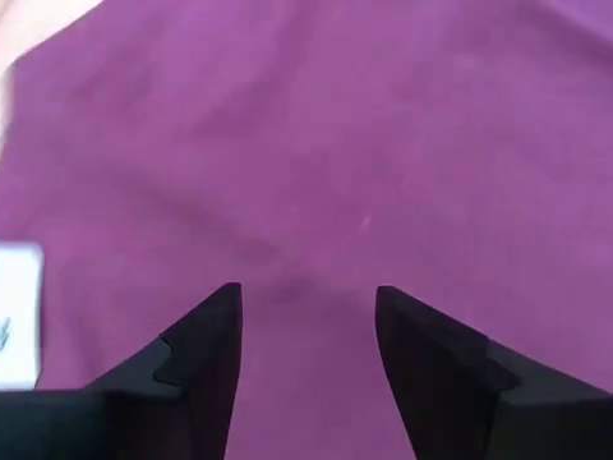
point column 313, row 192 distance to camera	14.0cm
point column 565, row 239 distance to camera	14.0cm
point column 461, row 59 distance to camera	14.3cm
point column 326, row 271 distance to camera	13.9cm
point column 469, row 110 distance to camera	14.2cm
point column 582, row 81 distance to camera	14.3cm
